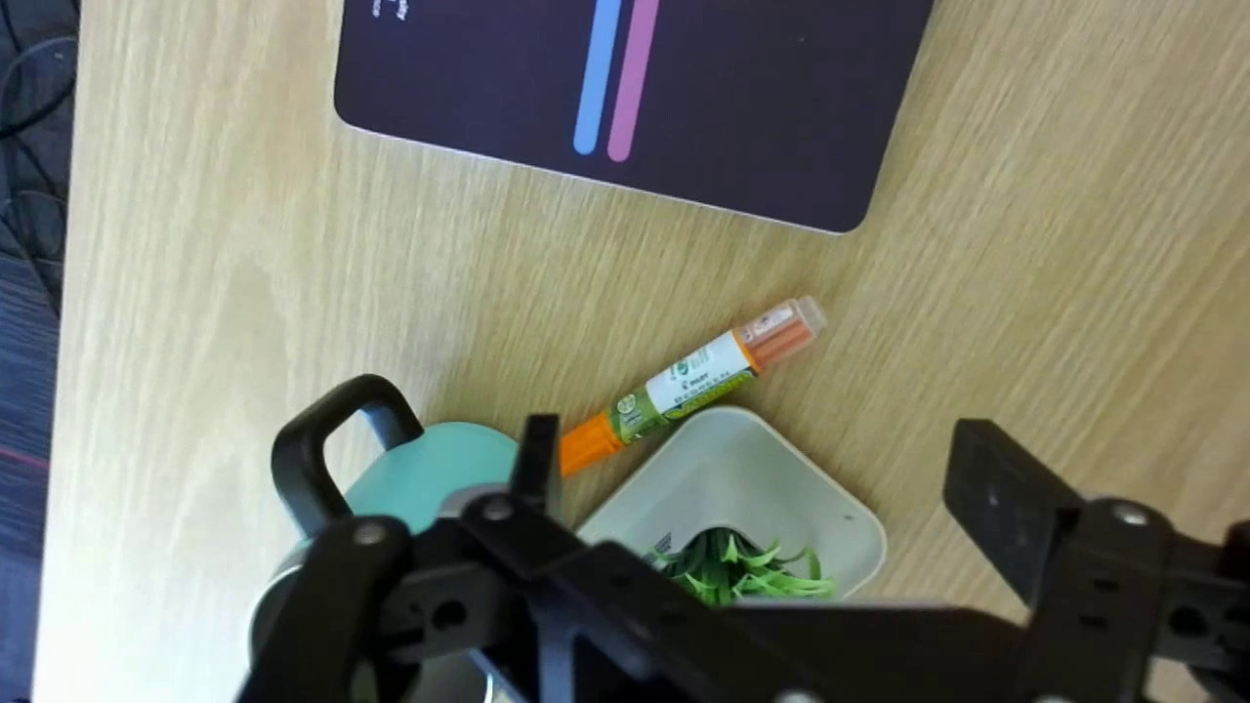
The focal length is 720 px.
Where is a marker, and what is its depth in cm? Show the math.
Location: (696, 379)
Edge pixels: (675, 362), (700, 407)
Size in pixels = √((700 − 675)² + (407 − 362)²) = 51 px
Physical size ≈ 2.2 cm
Distance = focal length × physical size / size in pixels = 720 × 2.2 / 51 = 31.1 cm
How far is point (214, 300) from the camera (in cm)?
32.1
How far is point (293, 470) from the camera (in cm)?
24.2
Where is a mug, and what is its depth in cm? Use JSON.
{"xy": [444, 463], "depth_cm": 29.2}
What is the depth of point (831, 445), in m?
0.32
